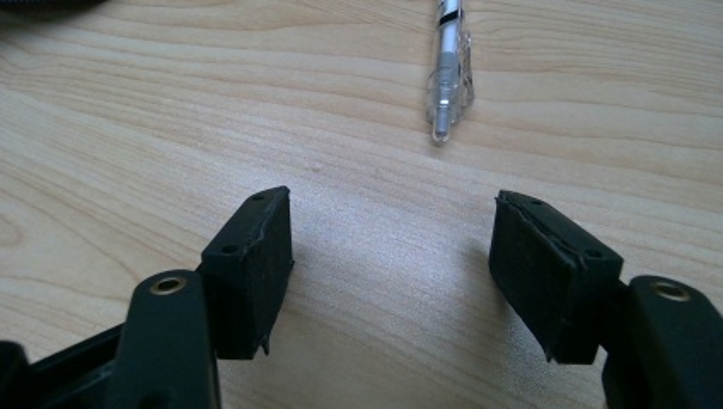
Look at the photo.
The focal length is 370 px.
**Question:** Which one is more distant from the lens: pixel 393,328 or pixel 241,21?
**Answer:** Pixel 241,21

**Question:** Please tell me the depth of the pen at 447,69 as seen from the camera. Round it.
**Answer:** 13 cm

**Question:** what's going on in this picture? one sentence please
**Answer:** an open black gripper is over a light wood-grain surface, with a clear-tipped pen lying beyond its jaws.

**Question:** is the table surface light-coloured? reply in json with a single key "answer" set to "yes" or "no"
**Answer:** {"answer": "yes"}

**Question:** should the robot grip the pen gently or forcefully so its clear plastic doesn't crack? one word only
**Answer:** gently

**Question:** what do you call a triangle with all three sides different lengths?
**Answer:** a scalene triangle

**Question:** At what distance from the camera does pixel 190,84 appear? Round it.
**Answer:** 14 cm

